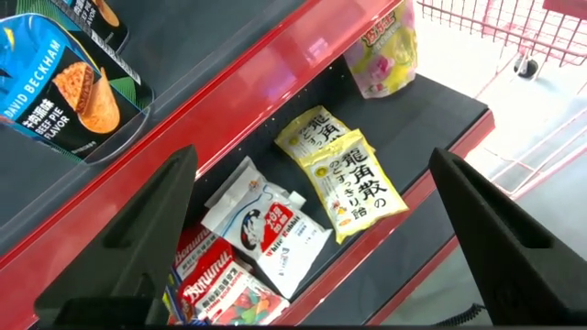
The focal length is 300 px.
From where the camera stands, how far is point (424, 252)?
83.8 centimetres

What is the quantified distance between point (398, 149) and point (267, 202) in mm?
269

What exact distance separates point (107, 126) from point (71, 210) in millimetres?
55

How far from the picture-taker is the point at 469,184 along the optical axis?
0.331ft

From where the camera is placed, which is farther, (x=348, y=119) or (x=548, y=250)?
(x=348, y=119)

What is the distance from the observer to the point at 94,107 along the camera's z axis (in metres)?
0.157

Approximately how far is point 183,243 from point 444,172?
600mm

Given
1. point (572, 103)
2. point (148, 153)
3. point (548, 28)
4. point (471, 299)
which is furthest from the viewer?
point (572, 103)

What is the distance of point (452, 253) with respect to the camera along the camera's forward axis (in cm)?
88.7

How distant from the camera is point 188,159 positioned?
11.6 centimetres

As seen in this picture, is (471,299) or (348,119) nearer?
(348,119)

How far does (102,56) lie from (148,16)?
5.06 inches

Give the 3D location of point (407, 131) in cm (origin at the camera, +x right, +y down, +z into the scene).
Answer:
(22.5, -7.9, 59.3)

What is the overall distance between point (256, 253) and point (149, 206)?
18.06 inches

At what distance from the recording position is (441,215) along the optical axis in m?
0.865

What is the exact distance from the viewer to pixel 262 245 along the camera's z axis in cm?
53.3

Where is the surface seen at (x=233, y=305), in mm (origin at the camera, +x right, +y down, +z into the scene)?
(-101, 228, 516)

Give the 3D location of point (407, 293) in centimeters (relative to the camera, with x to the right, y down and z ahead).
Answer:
(31.4, 33.4, 82.8)

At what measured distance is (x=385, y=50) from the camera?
1.933 feet

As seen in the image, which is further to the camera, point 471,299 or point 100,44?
point 471,299

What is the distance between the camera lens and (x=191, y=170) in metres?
0.120

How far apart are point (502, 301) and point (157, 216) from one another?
10.2 cm

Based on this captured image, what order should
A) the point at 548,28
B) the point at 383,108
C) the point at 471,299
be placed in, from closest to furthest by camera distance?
the point at 548,28, the point at 383,108, the point at 471,299
